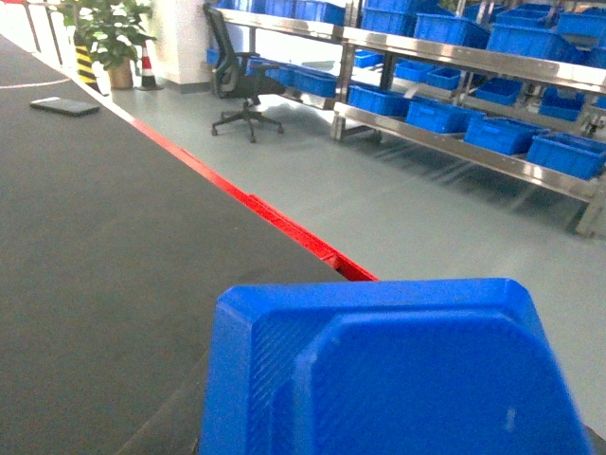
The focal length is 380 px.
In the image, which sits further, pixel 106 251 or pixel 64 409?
pixel 106 251

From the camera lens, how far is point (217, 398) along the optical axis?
0.08 meters

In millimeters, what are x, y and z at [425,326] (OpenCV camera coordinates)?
(19, 15, 62)

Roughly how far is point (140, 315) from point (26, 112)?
34.58 inches

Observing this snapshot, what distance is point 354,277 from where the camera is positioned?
54.7cm

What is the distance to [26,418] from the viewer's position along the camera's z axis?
32.1 cm

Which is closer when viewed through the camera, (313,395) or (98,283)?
(313,395)

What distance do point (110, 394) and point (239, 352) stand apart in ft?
1.12

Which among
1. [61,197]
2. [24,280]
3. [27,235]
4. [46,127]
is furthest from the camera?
[46,127]

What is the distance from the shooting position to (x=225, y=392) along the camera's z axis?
0.07 metres

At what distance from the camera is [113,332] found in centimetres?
40.7

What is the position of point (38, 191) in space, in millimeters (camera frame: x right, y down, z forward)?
(-467, -76, 654)

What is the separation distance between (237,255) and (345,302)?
48.1 cm

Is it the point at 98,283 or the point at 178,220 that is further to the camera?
the point at 178,220

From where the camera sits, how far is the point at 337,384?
0.06m

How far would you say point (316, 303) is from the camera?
7.7 centimetres

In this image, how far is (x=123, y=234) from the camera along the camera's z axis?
0.57m

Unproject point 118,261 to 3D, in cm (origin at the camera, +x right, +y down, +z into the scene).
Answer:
(-25.7, 3.3, 51.2)

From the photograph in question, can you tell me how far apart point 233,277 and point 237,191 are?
254 mm

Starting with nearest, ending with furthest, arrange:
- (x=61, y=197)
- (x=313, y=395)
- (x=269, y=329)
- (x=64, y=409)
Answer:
(x=313, y=395), (x=269, y=329), (x=64, y=409), (x=61, y=197)

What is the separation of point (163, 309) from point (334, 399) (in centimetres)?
43.0

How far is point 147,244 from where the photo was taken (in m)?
0.55
